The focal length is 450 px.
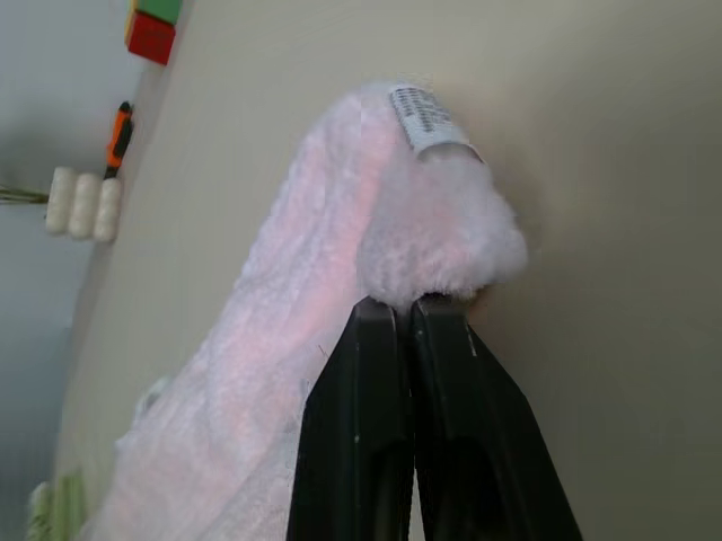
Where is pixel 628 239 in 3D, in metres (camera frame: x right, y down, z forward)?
(0.050, -0.005, 0.080)

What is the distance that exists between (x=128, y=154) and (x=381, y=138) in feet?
2.05

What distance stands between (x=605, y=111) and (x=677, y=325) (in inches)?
1.69

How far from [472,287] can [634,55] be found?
5.5 cm

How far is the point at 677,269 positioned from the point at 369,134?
0.258 ft

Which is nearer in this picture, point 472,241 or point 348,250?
point 472,241

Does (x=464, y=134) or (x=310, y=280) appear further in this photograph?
(x=310, y=280)

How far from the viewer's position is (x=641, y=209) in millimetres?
80

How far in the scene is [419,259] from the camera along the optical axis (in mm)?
84

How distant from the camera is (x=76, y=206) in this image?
1.907ft

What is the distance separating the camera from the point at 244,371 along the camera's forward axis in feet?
0.50

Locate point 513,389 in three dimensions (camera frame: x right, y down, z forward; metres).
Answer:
(0.023, 0.018, 0.065)

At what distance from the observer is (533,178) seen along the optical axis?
9.2 centimetres

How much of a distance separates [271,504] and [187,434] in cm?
7.7

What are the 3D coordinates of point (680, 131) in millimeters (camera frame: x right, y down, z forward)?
(56, -24, 77)

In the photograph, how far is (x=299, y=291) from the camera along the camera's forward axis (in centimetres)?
14.0

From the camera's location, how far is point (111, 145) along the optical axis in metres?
0.68

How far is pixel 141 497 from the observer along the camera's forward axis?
0.22 m

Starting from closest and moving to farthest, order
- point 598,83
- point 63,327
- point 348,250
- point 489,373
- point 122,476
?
point 489,373
point 598,83
point 348,250
point 122,476
point 63,327

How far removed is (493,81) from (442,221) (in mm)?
43

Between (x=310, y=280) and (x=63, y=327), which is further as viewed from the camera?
(x=63, y=327)

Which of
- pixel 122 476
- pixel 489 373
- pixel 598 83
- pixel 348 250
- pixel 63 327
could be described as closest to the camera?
pixel 489 373

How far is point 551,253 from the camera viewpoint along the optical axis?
0.09 m
